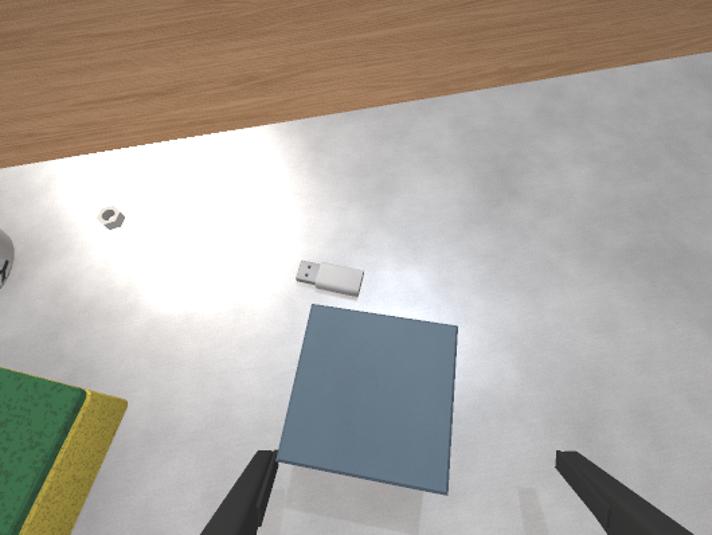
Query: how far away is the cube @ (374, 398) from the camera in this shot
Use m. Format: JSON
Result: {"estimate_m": 0.140}
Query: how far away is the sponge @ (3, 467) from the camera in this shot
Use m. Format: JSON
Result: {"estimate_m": 0.150}
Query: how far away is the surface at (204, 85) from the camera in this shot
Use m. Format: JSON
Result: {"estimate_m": 1.186}
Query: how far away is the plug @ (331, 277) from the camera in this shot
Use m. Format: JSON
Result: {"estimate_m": 0.218}
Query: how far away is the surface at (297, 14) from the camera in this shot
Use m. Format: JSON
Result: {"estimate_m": 1.328}
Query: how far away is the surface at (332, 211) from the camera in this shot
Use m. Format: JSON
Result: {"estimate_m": 0.247}
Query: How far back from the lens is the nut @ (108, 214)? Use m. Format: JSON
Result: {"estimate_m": 0.246}
